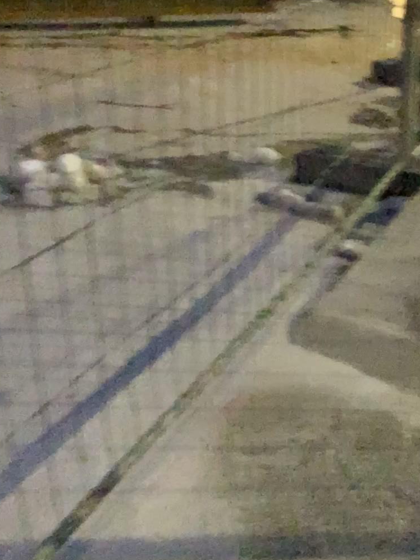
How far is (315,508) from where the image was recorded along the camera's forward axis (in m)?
2.16

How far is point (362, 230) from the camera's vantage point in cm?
364

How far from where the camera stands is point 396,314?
299 cm

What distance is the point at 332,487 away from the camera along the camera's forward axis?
2.23 meters

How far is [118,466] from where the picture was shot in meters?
2.33

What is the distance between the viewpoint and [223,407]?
8.45ft

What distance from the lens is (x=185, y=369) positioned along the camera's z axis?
109 inches

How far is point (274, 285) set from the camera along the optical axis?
10.7 ft

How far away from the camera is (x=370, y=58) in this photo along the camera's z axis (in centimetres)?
352
